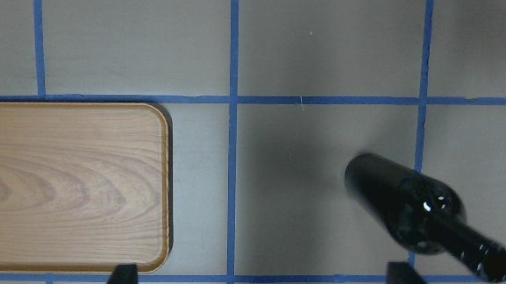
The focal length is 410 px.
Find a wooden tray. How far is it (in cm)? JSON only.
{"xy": [56, 187], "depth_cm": 52.8}
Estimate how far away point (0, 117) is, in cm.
51.7
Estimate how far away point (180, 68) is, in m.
0.514
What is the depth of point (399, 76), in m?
0.518
